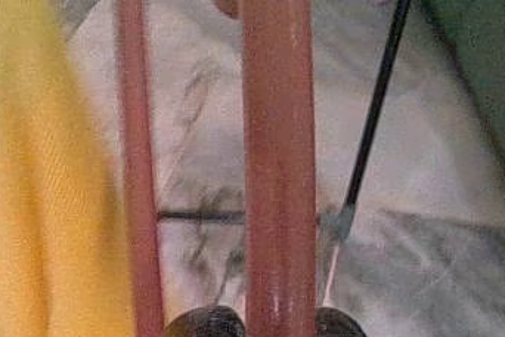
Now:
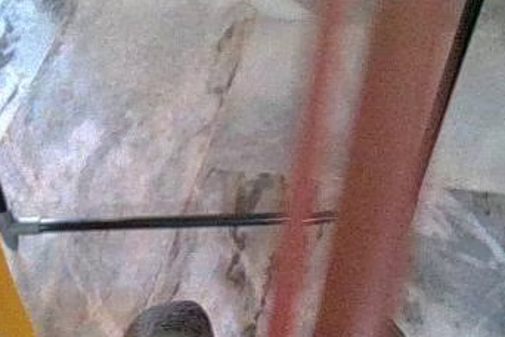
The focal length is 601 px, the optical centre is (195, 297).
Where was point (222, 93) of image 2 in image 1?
[189, 124]
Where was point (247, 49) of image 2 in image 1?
[211, 94]
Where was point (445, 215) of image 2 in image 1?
[380, 229]
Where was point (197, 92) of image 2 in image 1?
[168, 121]
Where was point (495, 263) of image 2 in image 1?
[423, 268]
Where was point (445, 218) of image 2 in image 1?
[380, 231]
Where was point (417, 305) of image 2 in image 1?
[357, 297]
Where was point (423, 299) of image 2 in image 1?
[362, 292]
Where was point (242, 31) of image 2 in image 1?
[208, 80]
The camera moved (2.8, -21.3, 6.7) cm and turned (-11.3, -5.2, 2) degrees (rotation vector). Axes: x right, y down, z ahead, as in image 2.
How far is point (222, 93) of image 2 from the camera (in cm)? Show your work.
In image 1: (189, 124)
Lens distortion: small
Corrected for the turn = (189, 124) rotated by (11.3, 5.2, -2) degrees = (237, -15)
Parallax in y = -15 - 93 = -108 px
Pixels from centre = -15 - 297 = -312 px
Depth = (focal length × move down - pixels from centre × move ahead) / parallax = (601 × (-21.3) - (-312) × 6.7) / (-108) = (-12801.3 - (-2090.4)) / (-108) = -10710.9 / (-108) = 99.2 cm
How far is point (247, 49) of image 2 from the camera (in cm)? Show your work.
In image 1: (211, 94)
Lens distortion: small
Corrected for the turn = (211, 94) rotated by (11.3, 5.2, -2) degrees = (260, -53)
Parallax in y = -53 - 49 = -102 px
Pixels from centre = -53 - 297 = -350 px
Depth = (focal length × move down - pixels from centre × move ahead) / parallax = (601 × (-21.3) - (-350) × 6.7) / (-102) = (-12801.3 - (-2345)) / (-102) = -10456.3 / (-102) = 102.5 cm
